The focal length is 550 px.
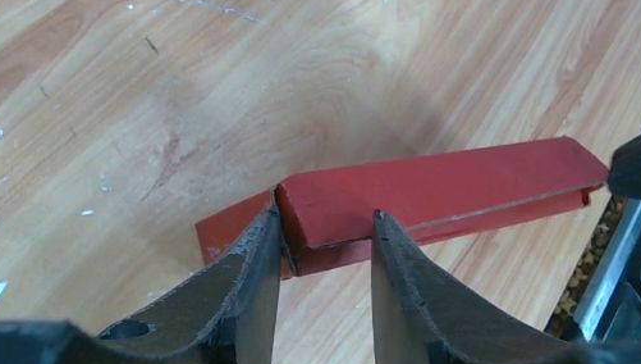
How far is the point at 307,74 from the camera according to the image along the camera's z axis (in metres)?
0.252

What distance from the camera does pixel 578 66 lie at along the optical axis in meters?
0.344

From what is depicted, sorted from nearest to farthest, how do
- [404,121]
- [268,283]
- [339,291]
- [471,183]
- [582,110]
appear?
1. [268,283]
2. [471,183]
3. [339,291]
4. [404,121]
5. [582,110]

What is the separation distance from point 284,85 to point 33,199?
0.110m

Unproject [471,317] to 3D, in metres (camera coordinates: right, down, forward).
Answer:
(0.022, 0.020, 0.081)

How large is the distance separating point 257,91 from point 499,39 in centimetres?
15.6

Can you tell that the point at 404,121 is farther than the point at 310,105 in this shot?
Yes

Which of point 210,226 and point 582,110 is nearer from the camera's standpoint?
point 210,226

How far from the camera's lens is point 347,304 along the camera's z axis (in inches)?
9.74

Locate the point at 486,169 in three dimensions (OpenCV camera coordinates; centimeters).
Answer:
(5.4, -0.4, 17.9)

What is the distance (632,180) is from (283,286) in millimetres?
137

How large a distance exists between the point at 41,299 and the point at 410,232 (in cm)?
12.9

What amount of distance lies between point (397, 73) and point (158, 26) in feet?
0.386

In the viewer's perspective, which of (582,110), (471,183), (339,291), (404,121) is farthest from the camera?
(582,110)

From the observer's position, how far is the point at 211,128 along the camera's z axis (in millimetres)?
228

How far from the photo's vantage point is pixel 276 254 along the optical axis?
130 millimetres

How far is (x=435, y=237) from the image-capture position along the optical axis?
0.168m

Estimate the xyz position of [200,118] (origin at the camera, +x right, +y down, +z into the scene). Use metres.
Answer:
(-0.049, -0.026, 0.226)

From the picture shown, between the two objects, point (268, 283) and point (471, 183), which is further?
point (471, 183)

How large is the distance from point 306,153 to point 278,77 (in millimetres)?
36

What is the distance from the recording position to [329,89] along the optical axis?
256 mm

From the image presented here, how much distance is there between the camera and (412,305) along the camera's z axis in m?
0.086

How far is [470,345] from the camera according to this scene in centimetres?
6.9
